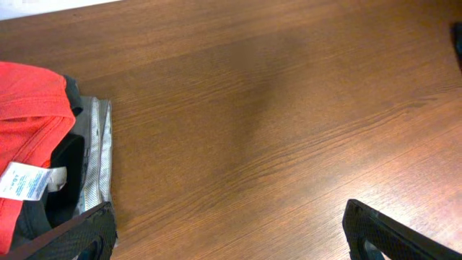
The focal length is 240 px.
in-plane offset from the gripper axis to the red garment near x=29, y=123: left 21.9 centimeters and down 3.1 centimeters
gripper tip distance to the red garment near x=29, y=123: 27.2 centimeters
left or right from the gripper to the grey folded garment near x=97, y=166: left
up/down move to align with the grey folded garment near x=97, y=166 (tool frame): down 11.8 centimeters
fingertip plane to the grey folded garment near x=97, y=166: 20.2 centimeters
